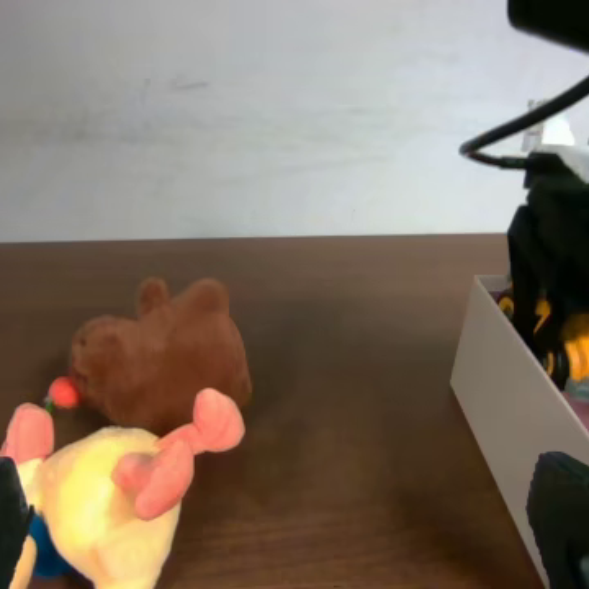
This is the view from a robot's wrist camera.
Query: Reading the photo left to right like a line of English text, do you come to the brown plush before or after the photo's centre?
A) after
B) before
Result: B) before
Query: If the camera had to dodge the brown plush, which way should it dodge, left or right?
A) left
B) right
Result: B) right
